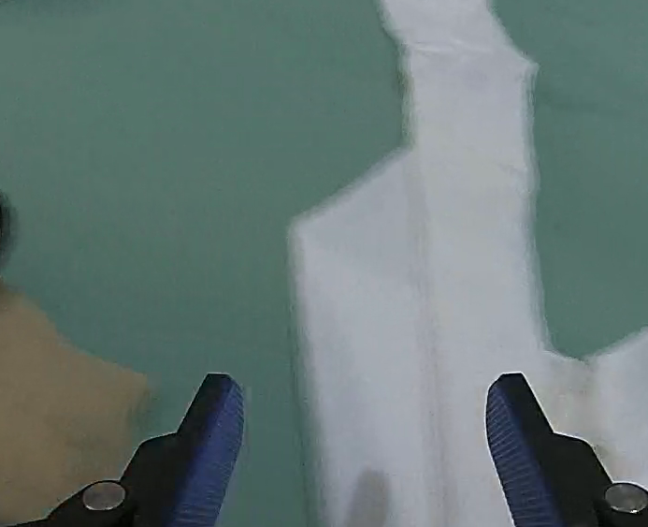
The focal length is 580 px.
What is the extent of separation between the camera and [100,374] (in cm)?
16.4

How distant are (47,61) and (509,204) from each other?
250mm

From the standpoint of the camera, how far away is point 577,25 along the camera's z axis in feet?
1.293

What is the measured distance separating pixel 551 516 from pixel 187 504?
5.5 centimetres

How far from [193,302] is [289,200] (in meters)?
0.063

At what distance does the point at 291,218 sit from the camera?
0.778 feet

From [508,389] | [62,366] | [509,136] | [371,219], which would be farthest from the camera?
[509,136]

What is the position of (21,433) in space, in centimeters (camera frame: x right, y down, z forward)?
(-7.6, 4.3, 12.6)

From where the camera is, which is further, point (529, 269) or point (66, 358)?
point (529, 269)

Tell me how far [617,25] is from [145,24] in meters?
0.376

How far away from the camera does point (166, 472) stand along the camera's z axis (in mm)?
85

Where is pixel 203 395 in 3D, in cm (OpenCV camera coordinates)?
(-2.4, 2.6, 10.8)

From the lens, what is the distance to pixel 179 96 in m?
0.271

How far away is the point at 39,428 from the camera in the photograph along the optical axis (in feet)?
0.430

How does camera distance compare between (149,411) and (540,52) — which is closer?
(149,411)

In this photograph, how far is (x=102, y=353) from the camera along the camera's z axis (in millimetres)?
190

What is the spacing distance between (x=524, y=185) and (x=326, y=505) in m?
0.175

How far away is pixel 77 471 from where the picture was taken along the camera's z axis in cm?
13.2

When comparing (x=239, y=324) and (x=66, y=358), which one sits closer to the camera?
(x=66, y=358)

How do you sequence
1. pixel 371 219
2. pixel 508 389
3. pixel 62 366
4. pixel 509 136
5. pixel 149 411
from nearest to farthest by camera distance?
pixel 508 389 → pixel 62 366 → pixel 149 411 → pixel 371 219 → pixel 509 136

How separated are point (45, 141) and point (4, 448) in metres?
0.166

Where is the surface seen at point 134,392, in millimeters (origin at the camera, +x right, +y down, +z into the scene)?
(-59, 40, 171)

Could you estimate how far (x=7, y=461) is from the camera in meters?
0.118
